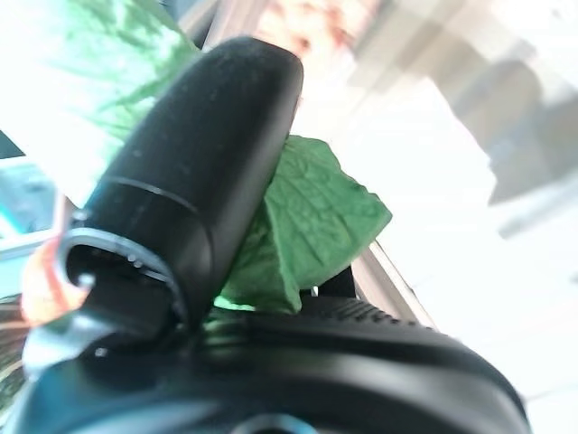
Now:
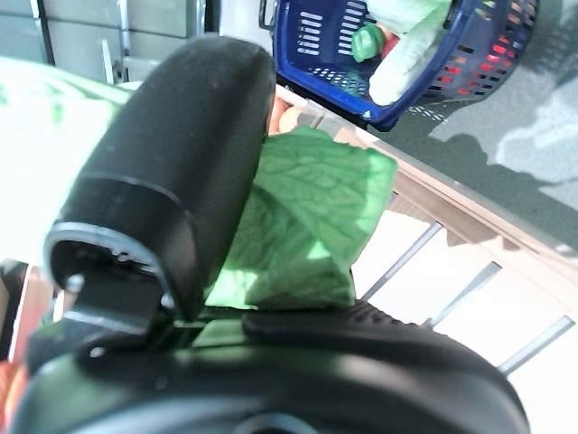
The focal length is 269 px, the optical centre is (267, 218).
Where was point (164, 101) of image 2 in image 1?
moved
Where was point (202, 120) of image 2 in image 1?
moved
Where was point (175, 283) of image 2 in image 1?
on the gripper
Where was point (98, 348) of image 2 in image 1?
on the gripper
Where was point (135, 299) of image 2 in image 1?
on the gripper
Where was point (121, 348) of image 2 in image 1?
on the gripper
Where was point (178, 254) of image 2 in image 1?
moved
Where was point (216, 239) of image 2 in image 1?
on the gripper
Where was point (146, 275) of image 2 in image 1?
on the gripper
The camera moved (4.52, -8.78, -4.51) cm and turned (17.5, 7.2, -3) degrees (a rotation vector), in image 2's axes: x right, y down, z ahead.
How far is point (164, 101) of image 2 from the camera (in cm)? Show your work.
Same point in image 1: it moved, so can't triangulate
Depth: about 6.6 cm
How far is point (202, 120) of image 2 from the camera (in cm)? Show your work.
Same point in image 1: it moved, so can't triangulate
Depth: about 6.5 cm
